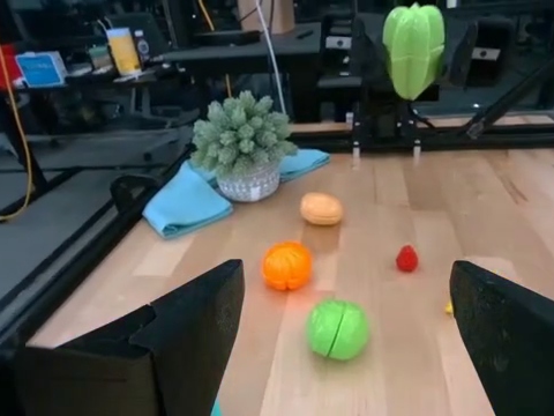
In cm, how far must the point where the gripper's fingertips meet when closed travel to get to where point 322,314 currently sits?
20.4

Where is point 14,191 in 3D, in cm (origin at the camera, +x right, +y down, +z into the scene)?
(-187.1, -11.9, 286.1)

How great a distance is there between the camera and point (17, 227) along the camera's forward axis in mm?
2388

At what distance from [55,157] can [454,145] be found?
3.509 m

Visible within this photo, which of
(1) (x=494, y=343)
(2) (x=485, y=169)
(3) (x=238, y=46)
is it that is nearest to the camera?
(1) (x=494, y=343)

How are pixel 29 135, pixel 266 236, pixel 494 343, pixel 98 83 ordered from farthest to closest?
pixel 29 135 → pixel 98 83 → pixel 266 236 → pixel 494 343

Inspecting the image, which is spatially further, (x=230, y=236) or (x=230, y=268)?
(x=230, y=236)

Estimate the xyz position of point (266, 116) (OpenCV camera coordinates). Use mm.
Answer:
(-14, -128, 529)

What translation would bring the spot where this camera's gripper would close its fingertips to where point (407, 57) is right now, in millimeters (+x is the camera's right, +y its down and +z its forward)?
(89, -147, 197)

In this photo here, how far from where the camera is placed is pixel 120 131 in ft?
11.980

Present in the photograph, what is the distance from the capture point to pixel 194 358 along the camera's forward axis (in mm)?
75

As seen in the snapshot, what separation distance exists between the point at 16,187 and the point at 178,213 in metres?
2.974

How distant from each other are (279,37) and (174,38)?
29.5cm

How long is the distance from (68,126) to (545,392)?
4211 mm

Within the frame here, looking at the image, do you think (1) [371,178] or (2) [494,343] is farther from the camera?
(1) [371,178]

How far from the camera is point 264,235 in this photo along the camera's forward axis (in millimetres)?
480

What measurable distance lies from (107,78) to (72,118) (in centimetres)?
206.6

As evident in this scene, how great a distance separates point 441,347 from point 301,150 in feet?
1.467

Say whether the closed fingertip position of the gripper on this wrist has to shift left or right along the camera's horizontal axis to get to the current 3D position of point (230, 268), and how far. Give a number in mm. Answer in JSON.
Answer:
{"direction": "left", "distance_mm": 33}

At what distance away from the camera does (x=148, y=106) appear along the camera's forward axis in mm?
2873

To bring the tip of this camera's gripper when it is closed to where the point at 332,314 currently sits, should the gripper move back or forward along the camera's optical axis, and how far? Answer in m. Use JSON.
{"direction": "forward", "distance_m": 0.188}

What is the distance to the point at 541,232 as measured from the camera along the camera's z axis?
0.408 meters

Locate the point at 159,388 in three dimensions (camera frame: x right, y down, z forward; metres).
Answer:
(-0.019, 0.030, 0.063)

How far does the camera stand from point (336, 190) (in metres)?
0.563

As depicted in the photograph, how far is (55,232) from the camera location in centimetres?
227.5

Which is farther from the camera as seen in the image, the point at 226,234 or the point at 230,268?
the point at 226,234

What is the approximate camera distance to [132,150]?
3.300 meters
